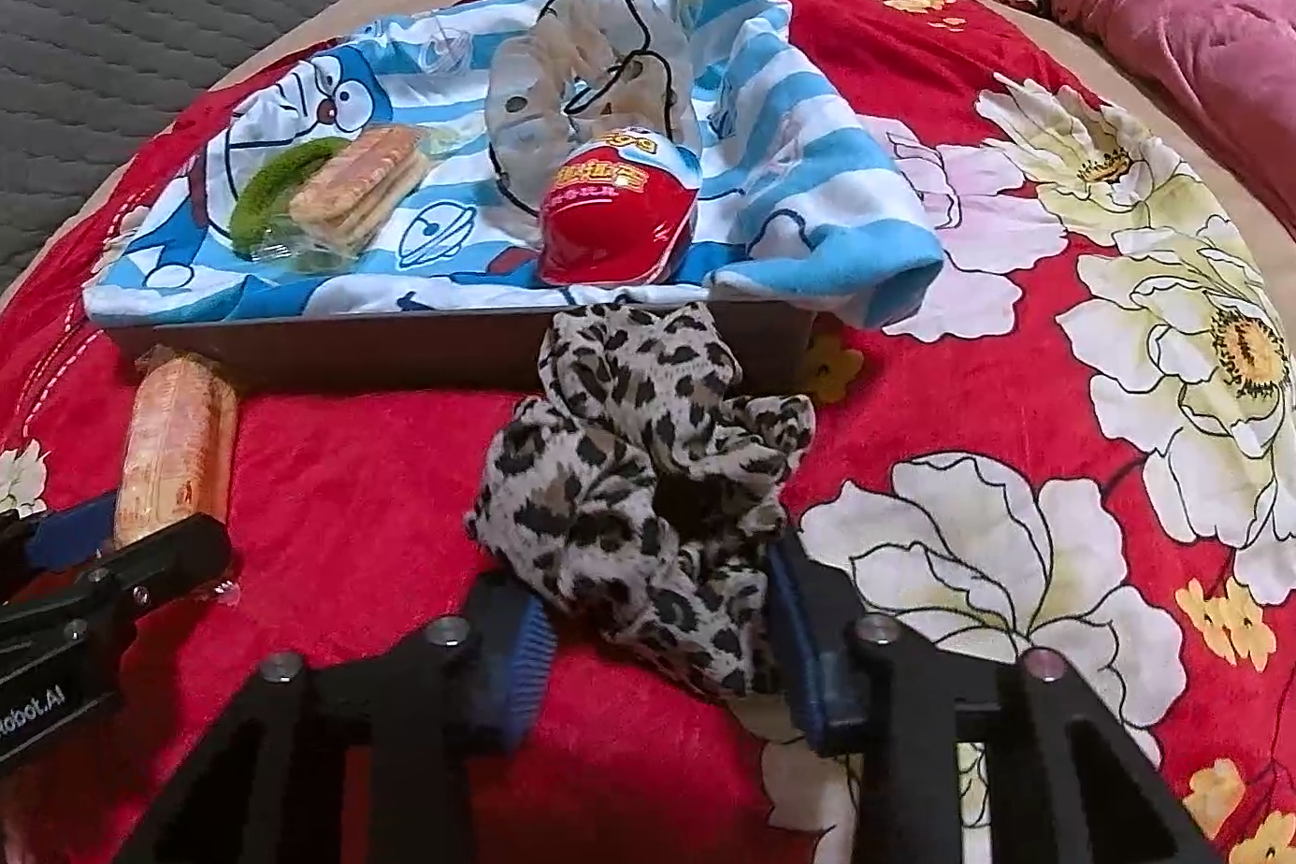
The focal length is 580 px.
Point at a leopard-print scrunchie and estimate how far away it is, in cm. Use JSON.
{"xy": [631, 488], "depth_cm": 9.5}
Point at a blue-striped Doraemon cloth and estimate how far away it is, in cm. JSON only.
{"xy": [808, 214], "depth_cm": 13.8}
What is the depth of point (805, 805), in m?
0.085
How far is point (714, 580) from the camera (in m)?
0.097
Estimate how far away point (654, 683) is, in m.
0.105
